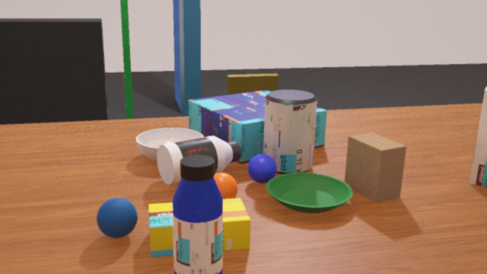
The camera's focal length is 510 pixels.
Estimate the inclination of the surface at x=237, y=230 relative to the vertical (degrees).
0
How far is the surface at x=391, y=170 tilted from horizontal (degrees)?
90
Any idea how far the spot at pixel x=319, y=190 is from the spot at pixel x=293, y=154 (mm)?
70
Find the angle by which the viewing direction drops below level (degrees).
18
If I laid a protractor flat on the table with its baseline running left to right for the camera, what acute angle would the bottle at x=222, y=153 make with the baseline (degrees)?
33
